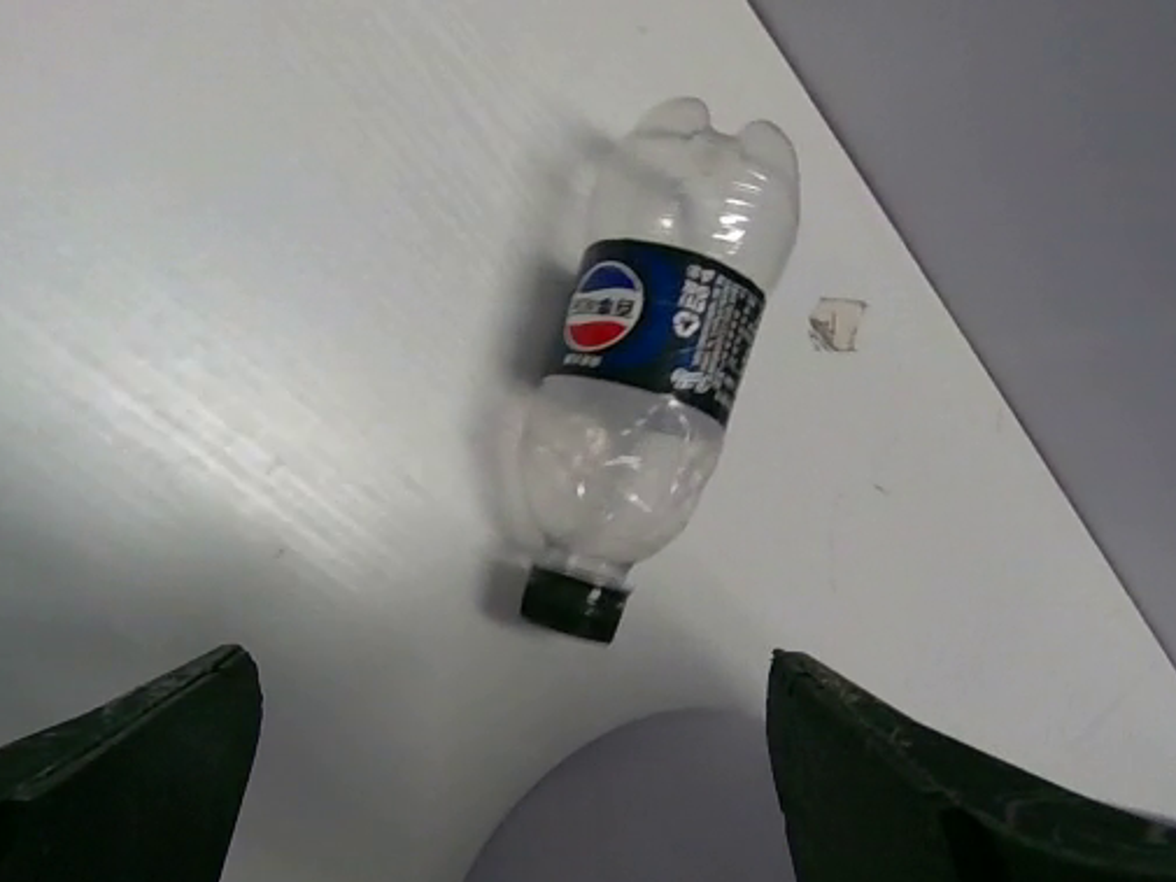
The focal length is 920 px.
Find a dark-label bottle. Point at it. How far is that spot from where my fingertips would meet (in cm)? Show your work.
Where the fingertips would meet: at (508, 670), depth ≈ 14.9 cm
Dark-label bottle: at (639, 385), depth ≈ 25.1 cm
Forward = object depth - fingertip depth = 25.1 - 14.9 = 10.2 cm
Right of the fingertips ≈ 3.2 cm
Down from the fingertips ≈ -6.7 cm
Straight-line distance = sqrt(forward^2 + right^2 + down^2) = sqrt(10.2^2 + 3.2^2 + (-6.7)^2) = 12.6 cm
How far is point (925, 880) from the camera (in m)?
0.087
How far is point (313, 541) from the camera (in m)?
0.261
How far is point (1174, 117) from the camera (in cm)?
27.4
